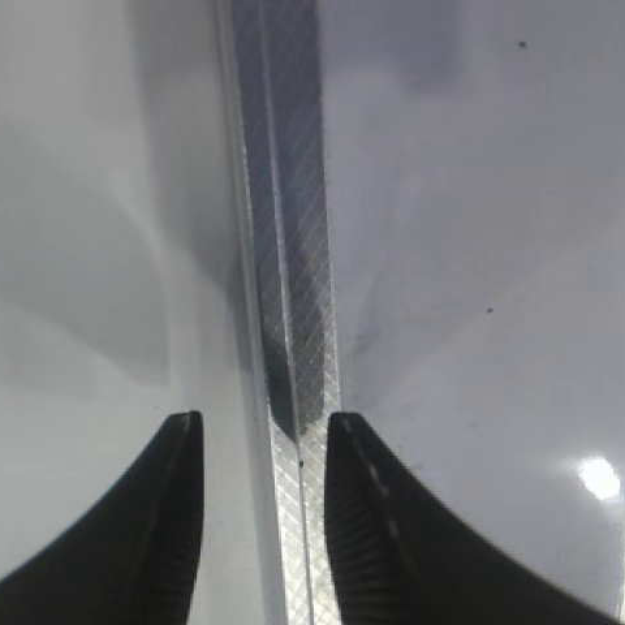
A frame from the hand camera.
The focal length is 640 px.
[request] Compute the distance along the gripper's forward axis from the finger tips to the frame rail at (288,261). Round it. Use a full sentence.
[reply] Only counting the approach direction, the frame rail at (288,261) is forward of the fingertip plane by 3 centimetres.
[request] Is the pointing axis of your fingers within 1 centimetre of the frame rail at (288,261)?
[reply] no
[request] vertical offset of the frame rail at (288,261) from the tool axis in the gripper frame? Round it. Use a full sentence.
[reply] For the arm to point straight at the frame rail at (288,261), its up/down shift in the gripper's own frame is 3 centimetres up.
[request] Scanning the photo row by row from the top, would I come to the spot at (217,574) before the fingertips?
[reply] No.
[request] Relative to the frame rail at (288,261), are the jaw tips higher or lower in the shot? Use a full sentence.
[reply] In the shot, the jaw tips appear lower than the frame rail at (288,261).
